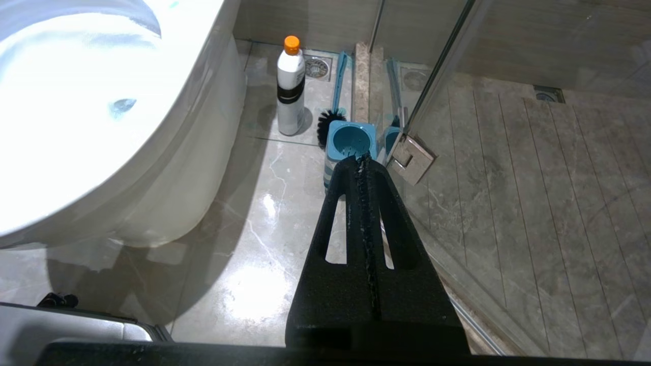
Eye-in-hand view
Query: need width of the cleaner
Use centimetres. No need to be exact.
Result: 6 cm
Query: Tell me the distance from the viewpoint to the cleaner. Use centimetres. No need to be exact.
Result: 79 cm
